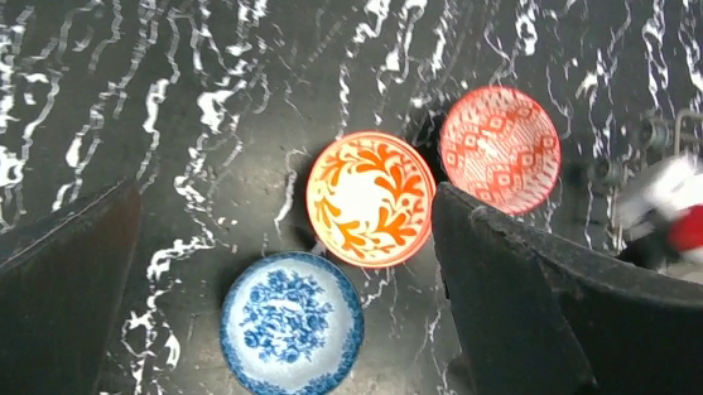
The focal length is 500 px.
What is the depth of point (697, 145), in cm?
54.2
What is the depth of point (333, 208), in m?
0.45
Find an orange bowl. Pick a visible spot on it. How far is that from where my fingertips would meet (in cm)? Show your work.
Where the fingertips would meet: at (283, 191), depth ≈ 14.9 cm
Orange bowl: at (370, 184), depth ≈ 46.5 cm
Forward = object depth − fingertip depth = 46.5 − 14.9 = 31.6 cm
Right of the fingertips ≈ 7.7 cm
Down from the fingertips ≈ 3.4 cm
Distance = √(forward² + right² + down²) = √(31.6² + 7.7² + 3.4²) = 32.7 cm
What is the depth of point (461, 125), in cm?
48.7
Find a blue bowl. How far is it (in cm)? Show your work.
Location: (292, 317)
Edges: (221, 328), (362, 328)
Span in pixels = 362 − 221 = 141 px
True span ≈ 11.5 cm
Depth = focal length × true span ÷ span in pixels = 500 × 11.5 ÷ 141 = 40.8 cm
